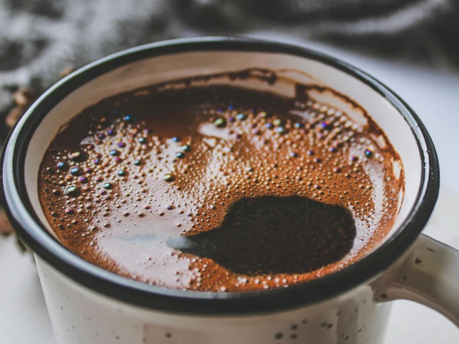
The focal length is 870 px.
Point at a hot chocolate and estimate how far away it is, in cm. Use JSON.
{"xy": [218, 187], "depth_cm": 17.3}
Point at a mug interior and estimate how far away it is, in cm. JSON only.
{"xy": [235, 64], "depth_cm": 19.5}
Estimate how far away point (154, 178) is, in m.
0.17
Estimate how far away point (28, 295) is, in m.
0.21
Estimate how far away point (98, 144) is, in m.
0.18
